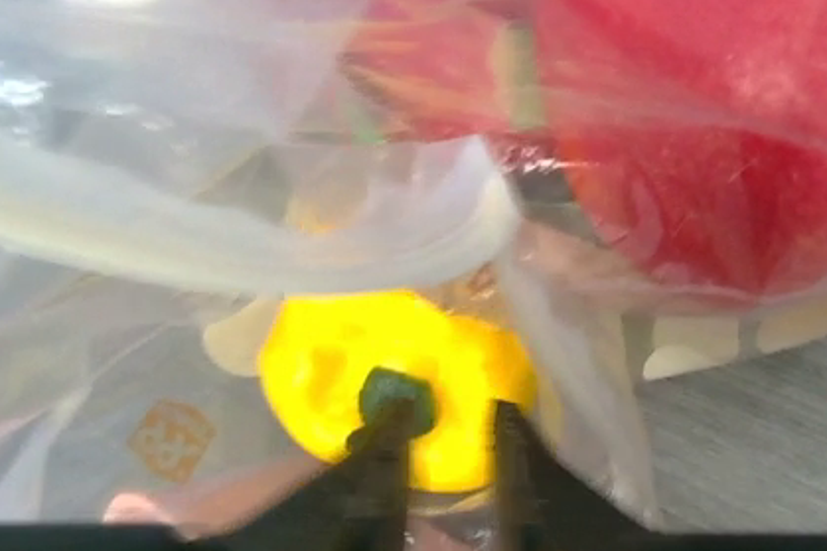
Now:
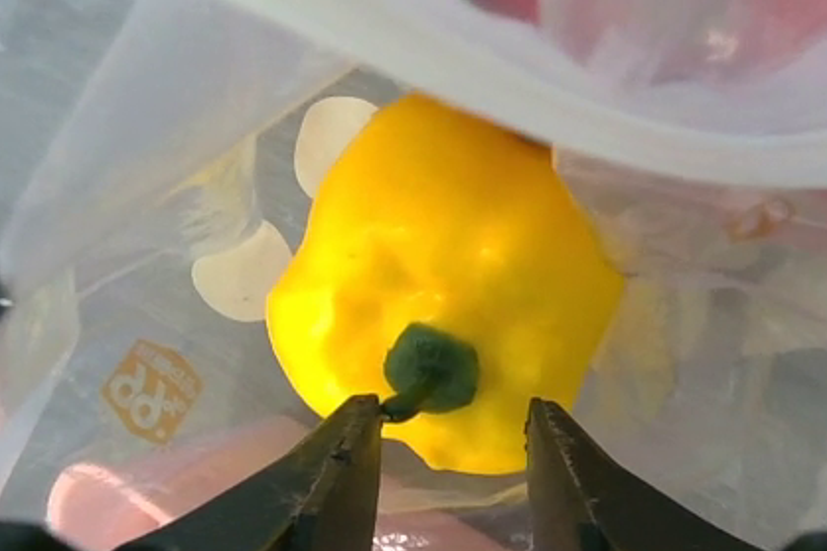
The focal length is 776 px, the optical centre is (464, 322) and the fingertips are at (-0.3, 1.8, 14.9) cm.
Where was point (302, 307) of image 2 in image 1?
[285, 361]
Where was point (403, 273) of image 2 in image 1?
[361, 328]
